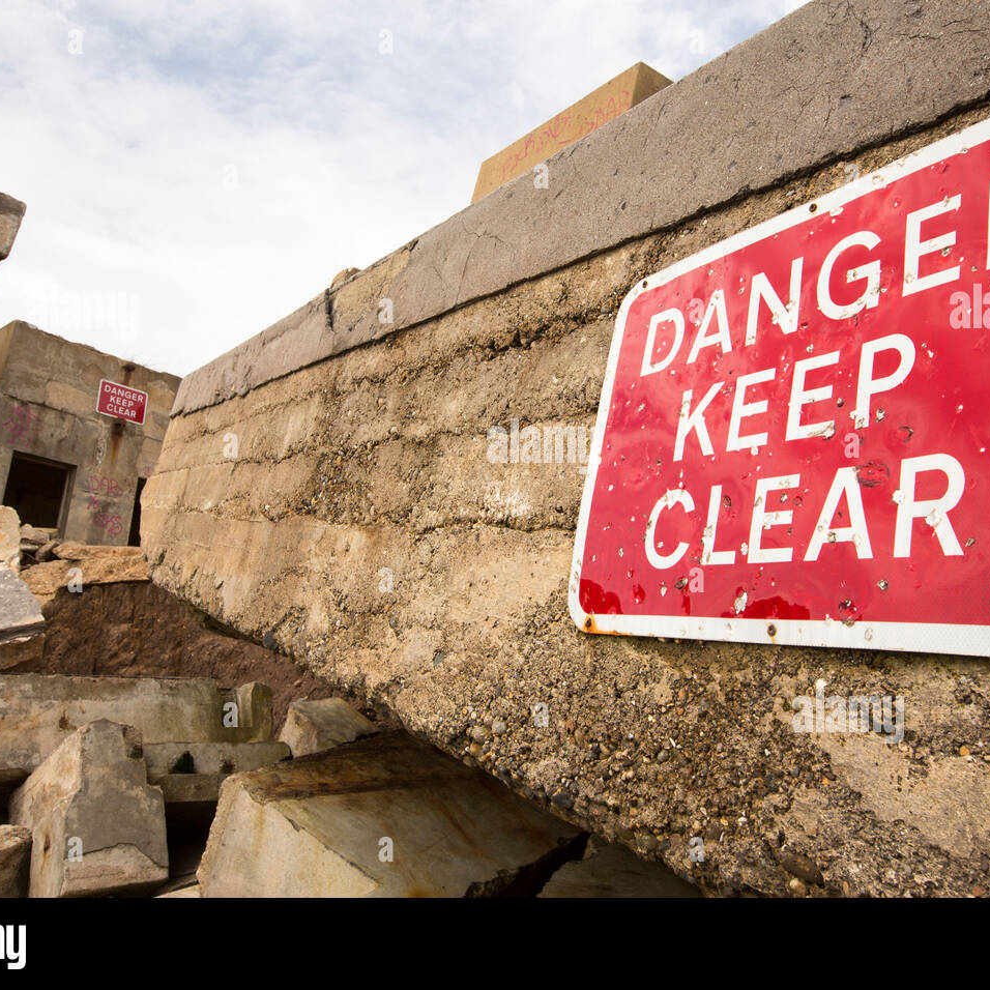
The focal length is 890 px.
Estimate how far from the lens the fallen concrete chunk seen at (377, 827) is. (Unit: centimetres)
The distance from the camera to the fallen concrete chunk seen at (377, 827) is 263.6 centimetres.
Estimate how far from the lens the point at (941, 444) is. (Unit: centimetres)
The distance from the camera to the point at (941, 444) is 169.7 centimetres.
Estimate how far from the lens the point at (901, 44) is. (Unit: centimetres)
The distance from the camera to the point at (901, 44) is 200.4 centimetres.
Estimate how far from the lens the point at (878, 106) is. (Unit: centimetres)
The distance from the camera to the point at (878, 106) is 202.2 centimetres.
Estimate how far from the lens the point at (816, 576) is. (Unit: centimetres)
The distance from the camera to the point at (816, 576) is 182.4 centimetres.
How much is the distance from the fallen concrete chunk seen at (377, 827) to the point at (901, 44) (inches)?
The estimated distance from the point at (901, 44) to the fallen concrete chunk seen at (377, 827) is 97.2 inches.
